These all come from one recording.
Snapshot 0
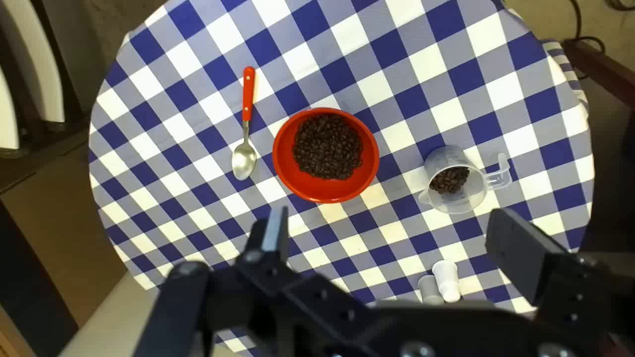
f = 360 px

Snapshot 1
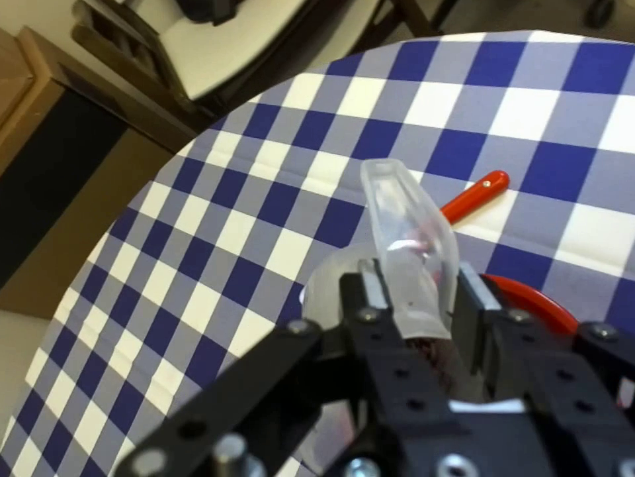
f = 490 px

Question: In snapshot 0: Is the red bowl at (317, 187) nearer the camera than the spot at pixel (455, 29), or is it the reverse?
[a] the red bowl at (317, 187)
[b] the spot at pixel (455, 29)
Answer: [b] the spot at pixel (455, 29)

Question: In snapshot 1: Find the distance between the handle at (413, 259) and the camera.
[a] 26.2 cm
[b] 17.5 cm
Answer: [b] 17.5 cm

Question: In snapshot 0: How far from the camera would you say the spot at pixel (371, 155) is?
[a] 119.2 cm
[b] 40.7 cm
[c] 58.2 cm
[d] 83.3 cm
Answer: [c] 58.2 cm

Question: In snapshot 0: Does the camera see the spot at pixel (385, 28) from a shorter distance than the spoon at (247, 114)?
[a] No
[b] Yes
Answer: [b] Yes

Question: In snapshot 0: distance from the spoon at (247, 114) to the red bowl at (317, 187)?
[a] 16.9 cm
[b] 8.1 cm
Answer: [a] 16.9 cm

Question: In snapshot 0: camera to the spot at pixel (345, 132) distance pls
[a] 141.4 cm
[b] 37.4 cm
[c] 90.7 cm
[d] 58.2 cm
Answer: [d] 58.2 cm

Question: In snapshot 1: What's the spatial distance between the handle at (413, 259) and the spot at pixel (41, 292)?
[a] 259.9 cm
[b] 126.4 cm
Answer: [b] 126.4 cm

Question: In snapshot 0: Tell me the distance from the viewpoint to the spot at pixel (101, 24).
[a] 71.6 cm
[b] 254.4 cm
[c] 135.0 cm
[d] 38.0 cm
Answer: [c] 135.0 cm

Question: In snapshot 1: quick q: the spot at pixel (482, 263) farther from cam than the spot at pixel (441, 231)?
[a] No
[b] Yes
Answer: [b] Yes

